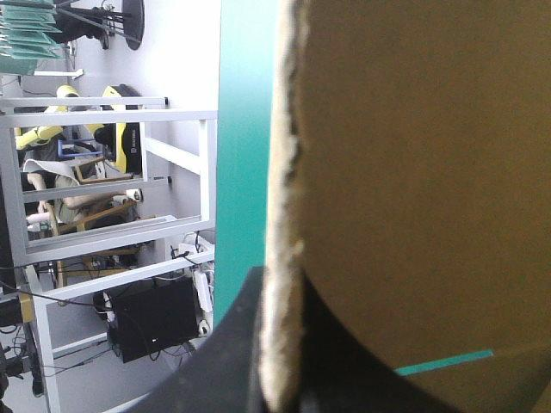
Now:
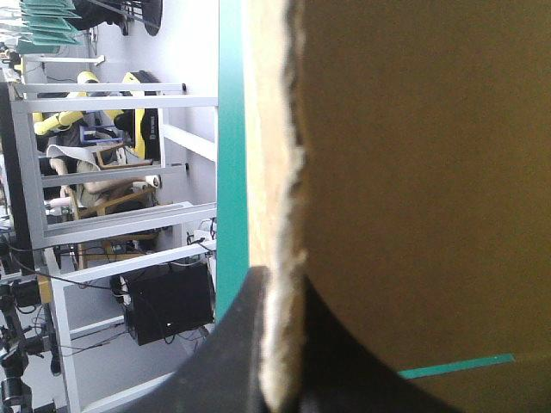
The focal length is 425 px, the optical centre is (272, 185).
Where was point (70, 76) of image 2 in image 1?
[47, 89]
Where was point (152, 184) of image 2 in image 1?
[133, 198]
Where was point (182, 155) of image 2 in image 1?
[164, 168]
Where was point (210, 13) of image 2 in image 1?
[193, 28]
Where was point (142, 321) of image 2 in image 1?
[127, 337]
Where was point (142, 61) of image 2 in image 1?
[123, 75]
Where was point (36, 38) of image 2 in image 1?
[15, 52]
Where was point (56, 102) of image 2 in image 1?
[36, 117]
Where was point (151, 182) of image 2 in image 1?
[131, 196]
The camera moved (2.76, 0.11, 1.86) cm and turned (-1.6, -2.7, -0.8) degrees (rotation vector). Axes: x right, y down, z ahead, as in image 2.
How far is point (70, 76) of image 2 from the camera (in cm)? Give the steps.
Same point in image 1: (47, 89)
Lens distortion: small
With the camera's turn undone = (47, 89) rotated by (1.6, 2.7, 0.8) degrees = (72, 76)
Parallax in x = 72 - 70 = 2 px, too small to triangulate
Estimated depth ≈ 495.1 cm
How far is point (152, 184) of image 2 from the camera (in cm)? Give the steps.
Same point in image 1: (133, 198)
Lens distortion: small
With the camera's turn undone = (133, 198) rotated by (1.6, 2.7, 0.8) degrees = (155, 184)
Parallax in x = 155 - 152 = 3 px, too small to triangulate
Estimated depth ≈ 391.7 cm
